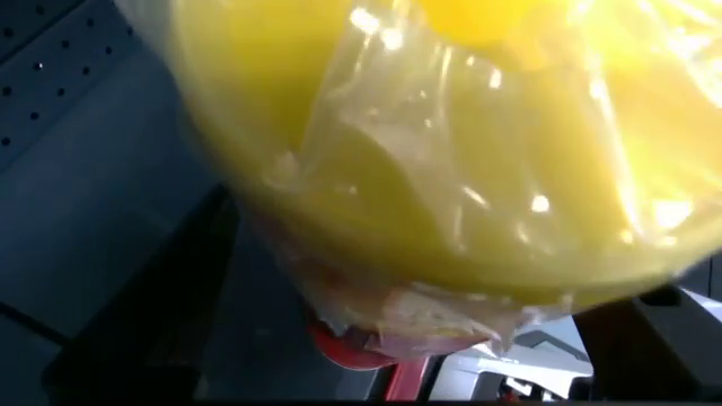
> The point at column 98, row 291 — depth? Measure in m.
0.23 m
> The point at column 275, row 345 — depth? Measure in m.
0.22 m
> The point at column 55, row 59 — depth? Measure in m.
0.26 m
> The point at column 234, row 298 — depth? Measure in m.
0.23 m
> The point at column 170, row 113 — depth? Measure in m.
0.29 m
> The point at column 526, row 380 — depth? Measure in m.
0.92 m
